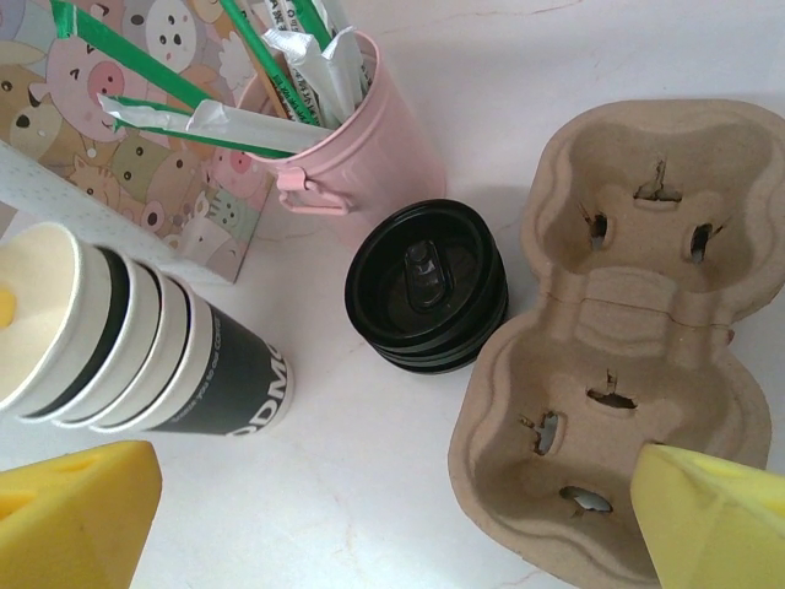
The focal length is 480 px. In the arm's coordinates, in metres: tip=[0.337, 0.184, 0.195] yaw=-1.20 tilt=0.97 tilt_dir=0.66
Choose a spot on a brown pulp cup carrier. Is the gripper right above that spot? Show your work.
Brown pulp cup carrier: pixel (626, 345)
Going straight down, the gripper lands at: (517, 497)
Offset right in the picture ≈ 0.053 m
Offset up in the picture ≈ 0.056 m
Picture right, in the arm's axes = (cos(yaw), sin(yaw)) = (cos(-1.20), sin(-1.20)) = (0.362, -0.932)
Picture up, in the arm's axes = (-sin(yaw), cos(yaw)) = (0.932, 0.362)
Move = offset right × picture right + offset up × picture up = 0.053 × (0.362, -0.932) + 0.056 × (0.932, 0.362) = (0.071, -0.029) m
Target = tip + move = (0.337, 0.184) + (0.071, -0.029) = (0.408, 0.155) m
Distance to move = √(0.071² + (-0.029)²) = 0.077 m
Lined up (within 0.02 m)? 0.077 ≥ 0.02, so no
